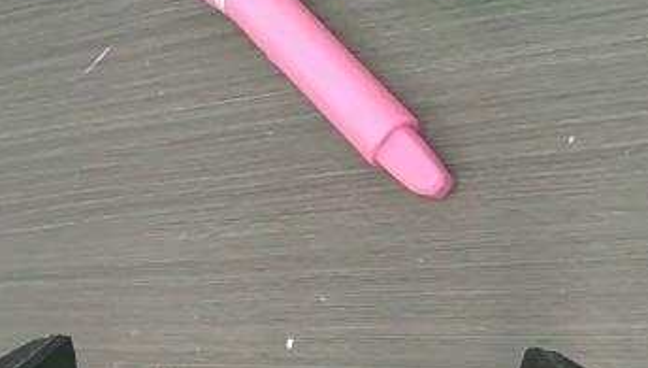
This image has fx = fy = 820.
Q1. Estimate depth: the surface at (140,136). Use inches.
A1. Around 19.8in.

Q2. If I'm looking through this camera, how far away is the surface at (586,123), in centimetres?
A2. About 39.3cm from the camera.

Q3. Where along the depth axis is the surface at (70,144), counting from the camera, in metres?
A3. It's about 0.526m away.

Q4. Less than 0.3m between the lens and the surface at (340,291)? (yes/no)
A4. No.

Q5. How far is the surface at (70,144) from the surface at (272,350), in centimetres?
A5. approx 20.4cm

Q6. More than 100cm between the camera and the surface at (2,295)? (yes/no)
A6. No.

